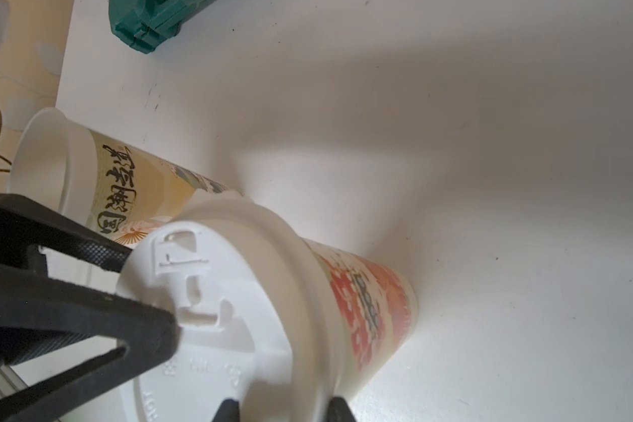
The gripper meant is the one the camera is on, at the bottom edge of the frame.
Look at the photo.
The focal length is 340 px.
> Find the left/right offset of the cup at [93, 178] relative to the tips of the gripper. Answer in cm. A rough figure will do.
It comes to 11 cm left.
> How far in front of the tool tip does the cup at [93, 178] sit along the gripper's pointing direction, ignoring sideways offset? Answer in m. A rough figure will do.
0.13 m ahead.
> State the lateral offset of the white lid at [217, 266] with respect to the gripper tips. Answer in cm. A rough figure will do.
2 cm left, roughly.
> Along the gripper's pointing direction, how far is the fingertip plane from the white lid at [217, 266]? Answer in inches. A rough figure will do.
Approximately 1 in.
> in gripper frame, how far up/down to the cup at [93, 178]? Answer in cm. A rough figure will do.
Go 2 cm up.
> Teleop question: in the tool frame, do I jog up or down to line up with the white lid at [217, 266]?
Move up.
